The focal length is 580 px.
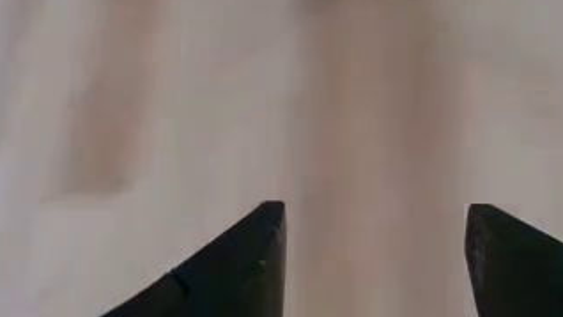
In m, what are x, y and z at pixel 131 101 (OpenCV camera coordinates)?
(-0.083, -0.032, 0.328)

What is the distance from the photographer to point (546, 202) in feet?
0.831

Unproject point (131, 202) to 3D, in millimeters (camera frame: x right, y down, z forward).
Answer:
(-76, 22, 302)

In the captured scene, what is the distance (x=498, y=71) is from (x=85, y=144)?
0.223 meters

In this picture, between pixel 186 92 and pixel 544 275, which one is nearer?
pixel 544 275

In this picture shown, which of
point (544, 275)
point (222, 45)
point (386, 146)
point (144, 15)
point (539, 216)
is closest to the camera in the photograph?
point (544, 275)

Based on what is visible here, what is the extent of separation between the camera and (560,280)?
72 mm

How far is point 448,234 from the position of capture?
0.258 metres

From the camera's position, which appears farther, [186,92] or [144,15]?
[144,15]

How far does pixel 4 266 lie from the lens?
304mm

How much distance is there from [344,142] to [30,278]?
17.0 cm

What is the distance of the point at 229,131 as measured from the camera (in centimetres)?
30.6

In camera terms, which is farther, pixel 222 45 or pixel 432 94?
pixel 222 45

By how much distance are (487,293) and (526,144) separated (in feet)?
0.634

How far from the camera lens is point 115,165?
313mm

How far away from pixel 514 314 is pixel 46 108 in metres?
0.311

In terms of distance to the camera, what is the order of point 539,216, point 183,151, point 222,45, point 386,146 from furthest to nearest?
point 222,45, point 183,151, point 386,146, point 539,216

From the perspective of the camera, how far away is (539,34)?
287 mm

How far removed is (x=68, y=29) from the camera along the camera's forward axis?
362mm

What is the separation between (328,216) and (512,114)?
103 mm

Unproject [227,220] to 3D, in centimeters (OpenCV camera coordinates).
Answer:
(-2.6, 3.0, 28.6)

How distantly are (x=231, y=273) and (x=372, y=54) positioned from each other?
24.5 cm

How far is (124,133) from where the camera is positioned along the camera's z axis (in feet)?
1.052
